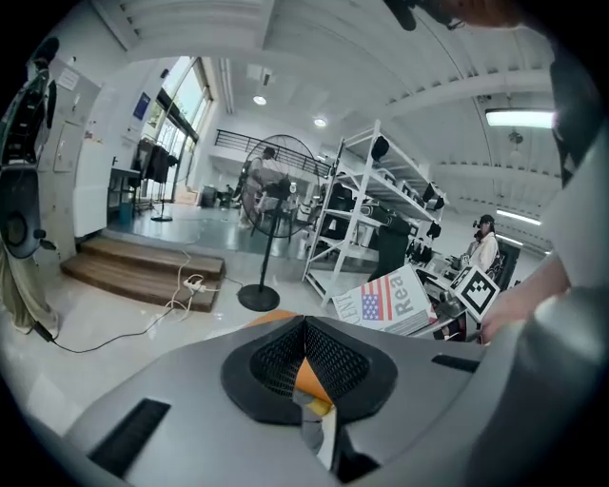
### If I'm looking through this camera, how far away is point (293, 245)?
255 cm.

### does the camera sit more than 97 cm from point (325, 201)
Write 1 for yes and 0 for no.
1

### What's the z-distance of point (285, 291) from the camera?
166 cm.

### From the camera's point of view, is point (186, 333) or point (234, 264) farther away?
Point (234, 264).

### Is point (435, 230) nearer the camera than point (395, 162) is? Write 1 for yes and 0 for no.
0

